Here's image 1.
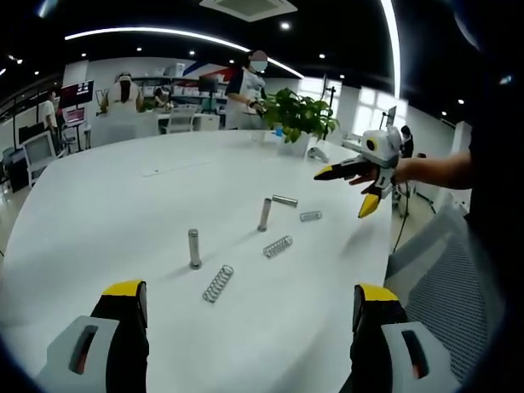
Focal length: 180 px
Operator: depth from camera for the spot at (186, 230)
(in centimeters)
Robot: 26.8 cm
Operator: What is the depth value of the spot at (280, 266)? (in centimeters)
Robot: 23.8 cm
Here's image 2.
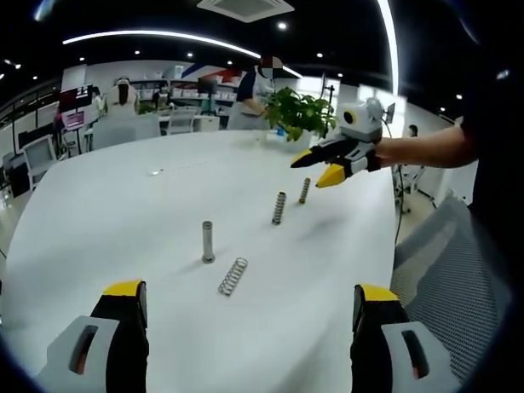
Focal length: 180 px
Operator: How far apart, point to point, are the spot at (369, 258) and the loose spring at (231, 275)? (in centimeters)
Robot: 22.4 cm
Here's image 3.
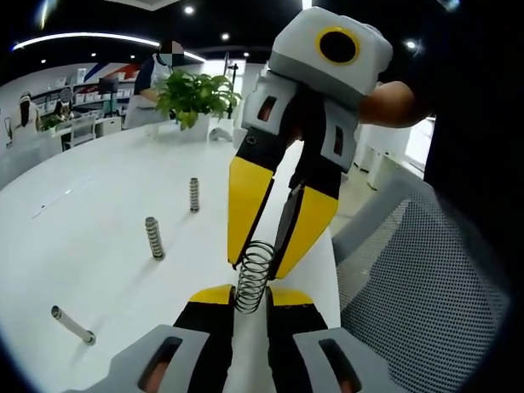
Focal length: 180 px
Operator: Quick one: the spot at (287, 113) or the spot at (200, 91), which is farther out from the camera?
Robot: The spot at (200, 91)
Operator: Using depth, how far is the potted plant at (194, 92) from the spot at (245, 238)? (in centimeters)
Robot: 72.9 cm
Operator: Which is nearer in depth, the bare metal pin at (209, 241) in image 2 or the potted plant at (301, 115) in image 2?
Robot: The bare metal pin
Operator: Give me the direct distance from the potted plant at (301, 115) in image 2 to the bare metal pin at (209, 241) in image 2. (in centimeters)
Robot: 76.8 cm
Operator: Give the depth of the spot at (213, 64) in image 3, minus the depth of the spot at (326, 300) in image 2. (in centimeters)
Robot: 391.0 cm
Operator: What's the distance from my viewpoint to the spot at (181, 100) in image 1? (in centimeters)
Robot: 390.7 cm
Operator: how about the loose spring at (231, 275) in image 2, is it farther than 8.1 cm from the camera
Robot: Yes
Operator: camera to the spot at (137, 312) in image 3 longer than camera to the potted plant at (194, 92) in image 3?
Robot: No
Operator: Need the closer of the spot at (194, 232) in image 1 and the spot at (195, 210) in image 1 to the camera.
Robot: The spot at (194, 232) in image 1
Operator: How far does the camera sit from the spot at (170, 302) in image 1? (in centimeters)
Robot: 15.6 cm
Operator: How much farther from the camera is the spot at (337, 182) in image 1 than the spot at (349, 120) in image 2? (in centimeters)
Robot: 33.9 cm
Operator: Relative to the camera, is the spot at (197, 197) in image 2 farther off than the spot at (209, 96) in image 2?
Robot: No
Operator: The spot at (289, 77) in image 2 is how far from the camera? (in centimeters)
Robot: 472.7 cm
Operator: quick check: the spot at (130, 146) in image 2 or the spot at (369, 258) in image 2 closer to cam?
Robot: The spot at (369, 258) in image 2
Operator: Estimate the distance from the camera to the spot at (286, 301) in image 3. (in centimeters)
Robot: 7.9 cm
